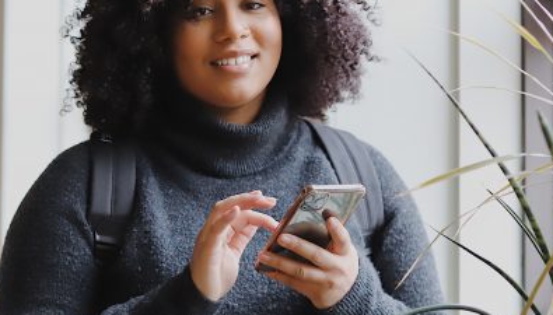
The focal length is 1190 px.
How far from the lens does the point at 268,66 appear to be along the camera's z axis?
1654 millimetres

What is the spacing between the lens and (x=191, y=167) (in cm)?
166

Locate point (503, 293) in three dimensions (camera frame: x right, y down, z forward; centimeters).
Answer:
(41, 25, 222)

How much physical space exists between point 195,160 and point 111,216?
0.14m

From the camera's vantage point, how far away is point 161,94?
1.73m

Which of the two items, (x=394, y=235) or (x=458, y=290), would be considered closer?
(x=394, y=235)

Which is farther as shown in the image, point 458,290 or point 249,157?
point 458,290

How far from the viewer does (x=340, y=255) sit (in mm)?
1500

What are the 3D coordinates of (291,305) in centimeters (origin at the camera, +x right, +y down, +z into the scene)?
(2, 20, 160)

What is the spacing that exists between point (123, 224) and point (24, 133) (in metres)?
2.71

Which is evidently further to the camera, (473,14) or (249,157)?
(473,14)

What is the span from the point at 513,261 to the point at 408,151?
0.27 meters

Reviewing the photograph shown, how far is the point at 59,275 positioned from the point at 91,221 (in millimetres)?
84

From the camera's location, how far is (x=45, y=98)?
423 cm

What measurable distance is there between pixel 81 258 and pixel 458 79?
0.91 meters

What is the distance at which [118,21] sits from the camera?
1.71 m

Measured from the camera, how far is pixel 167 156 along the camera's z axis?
65.9 inches

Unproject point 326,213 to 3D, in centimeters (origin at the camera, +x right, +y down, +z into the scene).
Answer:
(6, 7, 146)

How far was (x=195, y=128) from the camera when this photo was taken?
166 centimetres

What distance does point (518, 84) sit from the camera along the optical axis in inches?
87.5

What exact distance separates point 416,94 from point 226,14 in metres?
0.68
